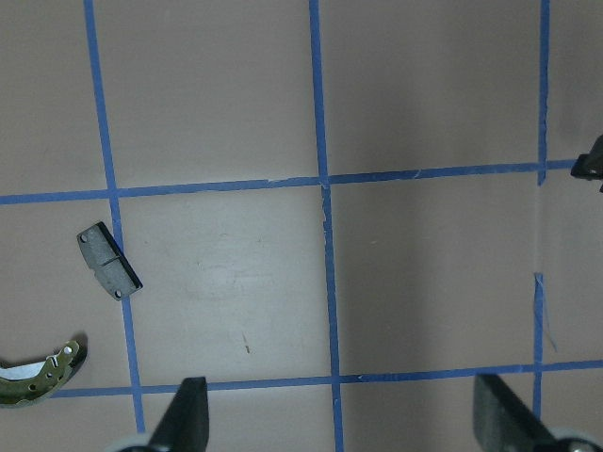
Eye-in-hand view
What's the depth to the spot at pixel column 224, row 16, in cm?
47
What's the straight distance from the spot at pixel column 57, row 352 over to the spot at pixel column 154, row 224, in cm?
20
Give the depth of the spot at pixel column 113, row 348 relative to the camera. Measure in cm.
52
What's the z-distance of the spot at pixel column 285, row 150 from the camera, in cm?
49
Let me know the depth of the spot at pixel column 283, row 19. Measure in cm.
47
